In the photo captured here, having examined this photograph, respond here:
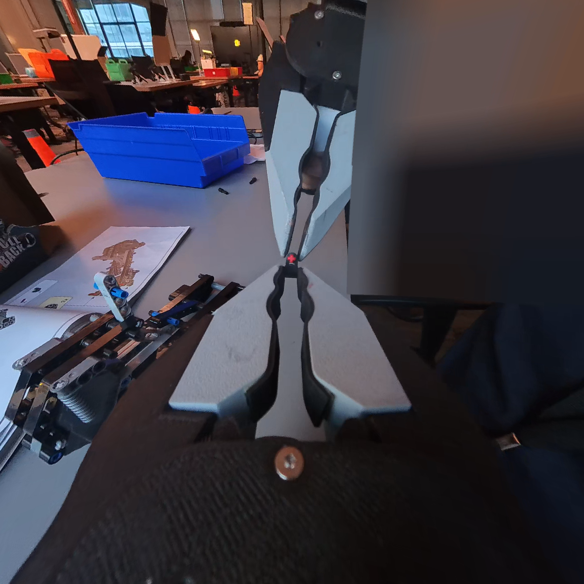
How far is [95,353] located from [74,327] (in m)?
0.081

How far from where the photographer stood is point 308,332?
8.7 cm

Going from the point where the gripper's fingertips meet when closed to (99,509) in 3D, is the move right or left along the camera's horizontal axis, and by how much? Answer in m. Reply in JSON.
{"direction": "left", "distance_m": 0.036}

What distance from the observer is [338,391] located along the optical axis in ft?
0.221

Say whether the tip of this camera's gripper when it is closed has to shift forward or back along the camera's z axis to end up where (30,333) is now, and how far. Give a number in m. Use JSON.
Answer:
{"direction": "forward", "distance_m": 0.033}

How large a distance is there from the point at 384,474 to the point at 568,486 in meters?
0.196

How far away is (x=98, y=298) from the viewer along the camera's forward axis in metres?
0.255

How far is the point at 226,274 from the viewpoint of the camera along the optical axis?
290mm

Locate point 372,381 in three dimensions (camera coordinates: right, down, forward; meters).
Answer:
(0.023, 0.026, 0.070)

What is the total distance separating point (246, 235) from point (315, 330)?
297 millimetres

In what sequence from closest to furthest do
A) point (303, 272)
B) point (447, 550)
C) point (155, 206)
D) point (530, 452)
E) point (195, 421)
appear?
1. point (447, 550)
2. point (195, 421)
3. point (303, 272)
4. point (530, 452)
5. point (155, 206)

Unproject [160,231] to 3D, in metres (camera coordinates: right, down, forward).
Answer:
(-0.196, -0.090, 0.363)

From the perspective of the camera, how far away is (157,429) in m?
0.059

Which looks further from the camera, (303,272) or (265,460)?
(303,272)

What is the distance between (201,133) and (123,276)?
49.6cm

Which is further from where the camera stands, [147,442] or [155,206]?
[155,206]

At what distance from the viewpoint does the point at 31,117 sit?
1595 mm

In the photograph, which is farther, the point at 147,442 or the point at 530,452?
the point at 530,452

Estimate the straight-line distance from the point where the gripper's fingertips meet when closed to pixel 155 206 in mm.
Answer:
399

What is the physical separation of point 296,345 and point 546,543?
0.635ft

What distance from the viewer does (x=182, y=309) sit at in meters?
0.207

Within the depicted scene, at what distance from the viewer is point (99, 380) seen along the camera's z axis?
0.469 feet

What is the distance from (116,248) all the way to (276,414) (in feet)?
1.028

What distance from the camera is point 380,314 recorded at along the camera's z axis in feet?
4.020

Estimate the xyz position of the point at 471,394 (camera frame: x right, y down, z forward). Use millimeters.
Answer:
(163, 93, 223)

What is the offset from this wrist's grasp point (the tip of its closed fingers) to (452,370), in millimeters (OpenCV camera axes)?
(170, 98, 107)

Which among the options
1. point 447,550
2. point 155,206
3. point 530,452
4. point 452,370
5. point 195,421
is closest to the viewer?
point 447,550
